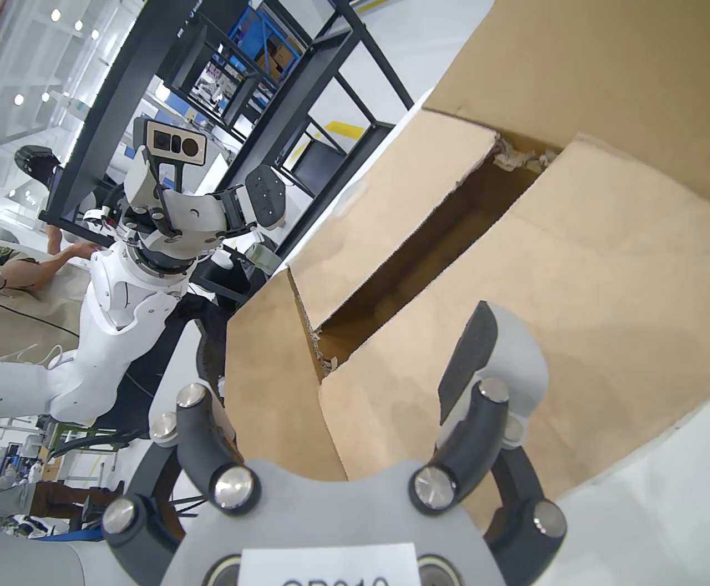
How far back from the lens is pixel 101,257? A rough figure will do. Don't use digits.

Thirty-one centimetres.

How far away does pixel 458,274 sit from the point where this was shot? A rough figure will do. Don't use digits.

Eighteen centimetres.

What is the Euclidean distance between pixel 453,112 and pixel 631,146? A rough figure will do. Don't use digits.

Fourteen centimetres.

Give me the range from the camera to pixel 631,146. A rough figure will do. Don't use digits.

Thirteen centimetres.

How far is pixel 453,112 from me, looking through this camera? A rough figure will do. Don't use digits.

Twenty-three centimetres.

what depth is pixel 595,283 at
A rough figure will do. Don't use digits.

Thirteen centimetres.

